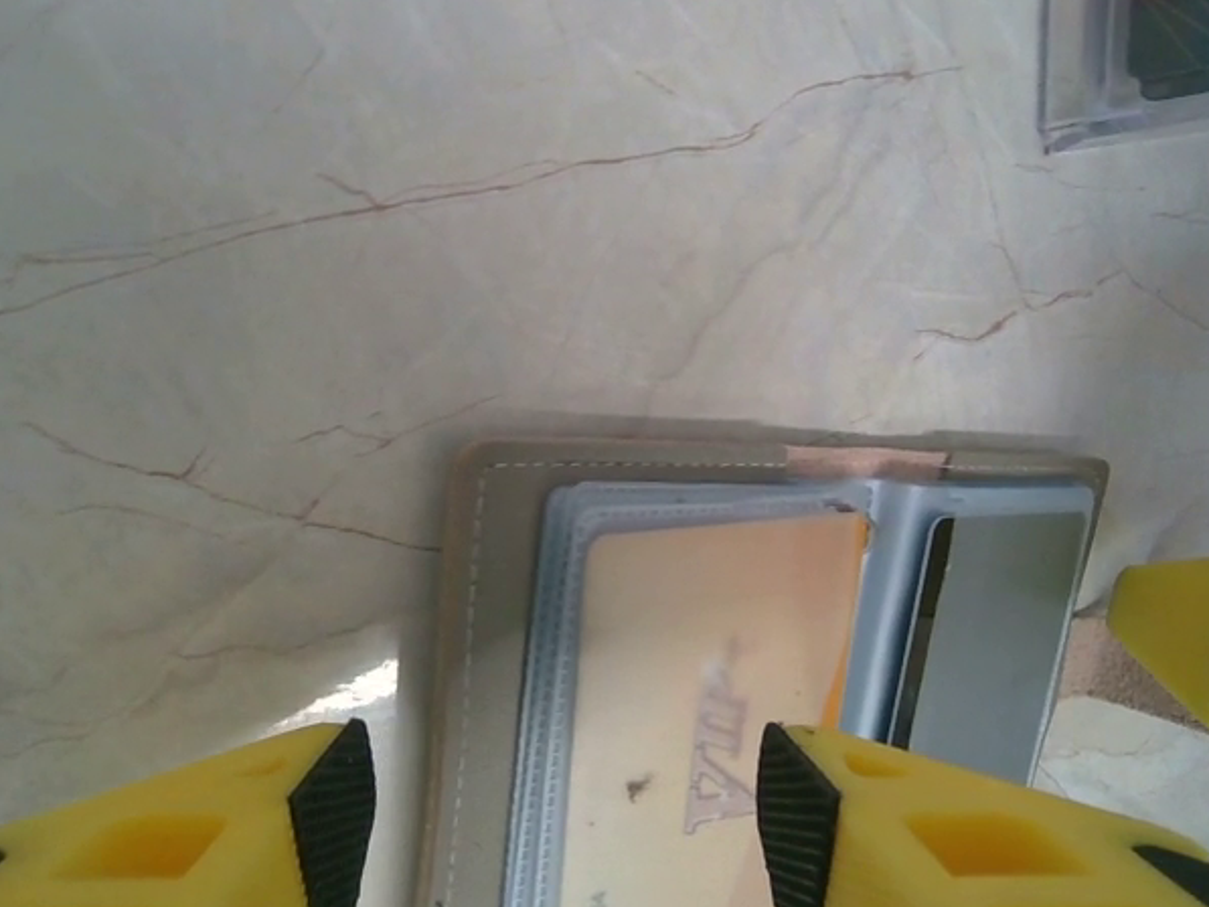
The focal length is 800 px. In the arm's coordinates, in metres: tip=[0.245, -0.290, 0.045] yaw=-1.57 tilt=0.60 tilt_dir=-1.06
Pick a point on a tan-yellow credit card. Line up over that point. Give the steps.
Tan-yellow credit card: pixel (713, 679)
Going straight down, the gripper lands at: (498, 706)
Error right in the picture ~ 0.036 m
Error up in the picture ~ -0.003 m
Picture right, in the arm's axes = (cos(yaw), sin(yaw)) = (cos(-1.57), sin(-1.57)) = (0.001, -1.000)
Picture up, in the arm's axes = (-sin(yaw), cos(yaw)) = (1.000, 0.001)
Move = error right * picture right + error up * picture up = 0.036 * (0.001, -1.000) + (-0.003) * (1.000, 0.001) = (-0.003, -0.036) m
Target = tip + move = (0.245, -0.290) + (-0.003, -0.036) = (0.242, -0.326) m
Length of the move = sqrt((-0.003)**2 + (-0.036)**2) = 0.036 m
Lined up to begin with (within 0.02 m)? 0.036 >= 0.02, so no
